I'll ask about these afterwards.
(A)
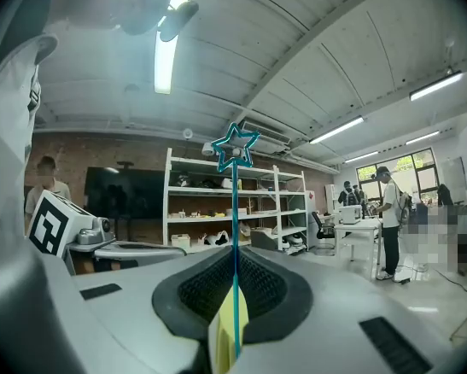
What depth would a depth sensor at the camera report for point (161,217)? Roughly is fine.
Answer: 1.8 m.
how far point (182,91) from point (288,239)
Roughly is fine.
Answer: 3.8 m.
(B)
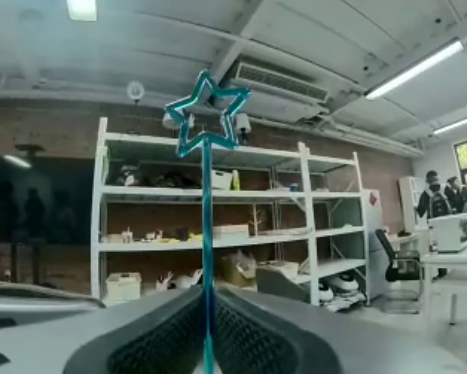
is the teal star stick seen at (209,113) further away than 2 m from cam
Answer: Yes.
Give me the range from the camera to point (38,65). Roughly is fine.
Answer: 1.9 m.
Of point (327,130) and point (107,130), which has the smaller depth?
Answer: Point (107,130).
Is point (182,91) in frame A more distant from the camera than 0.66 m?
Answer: Yes.
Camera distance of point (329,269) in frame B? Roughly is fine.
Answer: 2.6 m.
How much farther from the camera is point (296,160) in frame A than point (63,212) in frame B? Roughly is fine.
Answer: 2.4 m.
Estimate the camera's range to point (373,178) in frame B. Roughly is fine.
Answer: 4.5 m.
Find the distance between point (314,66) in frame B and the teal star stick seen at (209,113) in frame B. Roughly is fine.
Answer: 1.4 m.
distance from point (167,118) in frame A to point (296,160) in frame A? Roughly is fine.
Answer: 3.8 m.
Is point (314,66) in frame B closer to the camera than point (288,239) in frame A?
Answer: Yes.
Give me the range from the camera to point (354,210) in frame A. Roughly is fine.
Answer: 1.6 m.
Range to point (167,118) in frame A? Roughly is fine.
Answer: 2.4 m.
